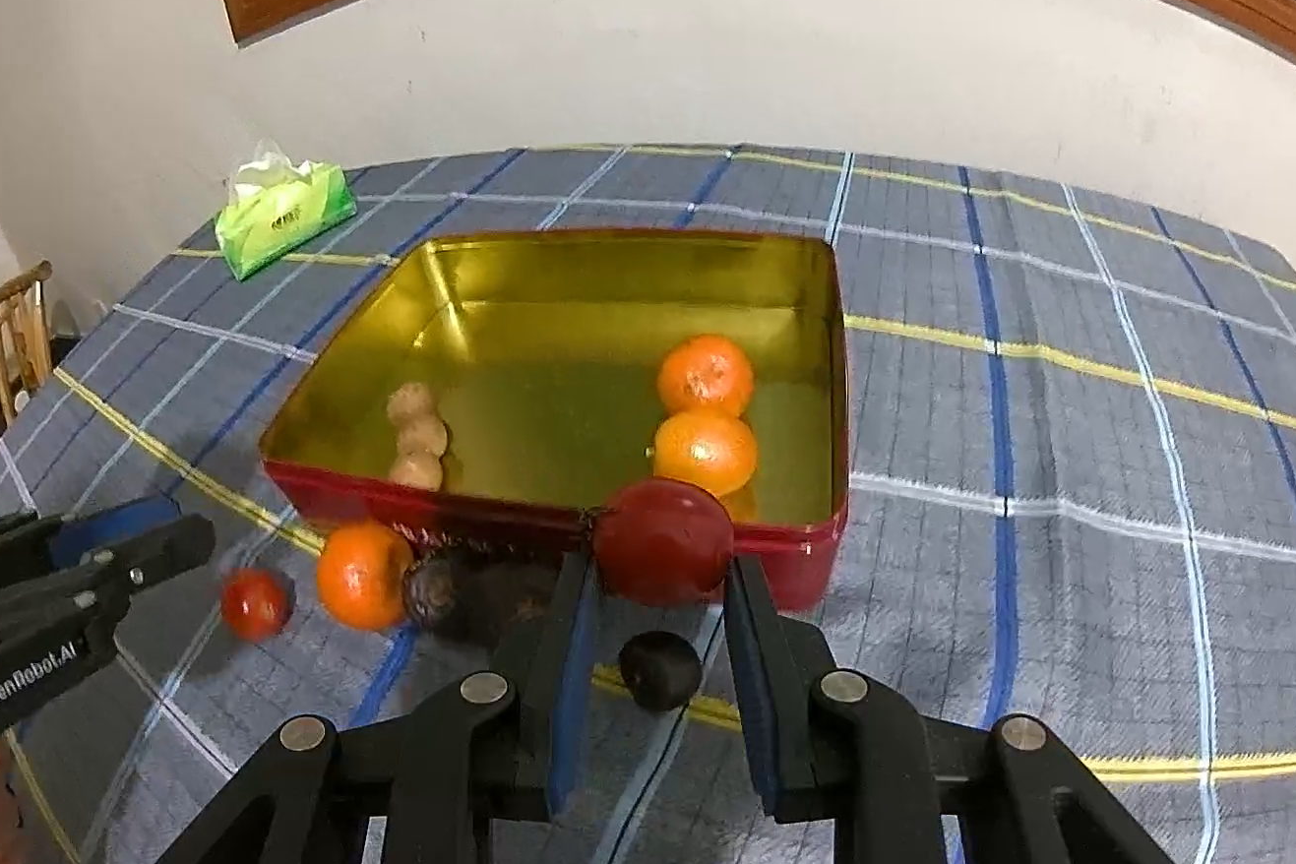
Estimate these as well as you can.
<question>In the wrist camera image, does the dark red fruit at column 660, row 541 need to be moved right or left to be at the red tomato at column 256, row 608?</question>
<answer>left</answer>
<question>For a robot that picked up the red tomato at column 256, row 608, which way would it carry it to reach the small dark round fruit at column 660, row 670, left or right in the frame?</question>
<answer>right</answer>
<question>width of the dark red fruit at column 660, row 541 less than 0.01 metres? Answer yes or no.</question>
<answer>no</answer>
<question>Is the dark red fruit at column 660, row 541 farther from the camera than the small dark round fruit at column 660, row 670? Answer farther if so, closer if not.</question>
<answer>closer</answer>
<question>To end up at the red tomato at column 256, row 608, does the dark red fruit at column 660, row 541 have to move farther from the camera or closer to it?</question>
<answer>farther</answer>
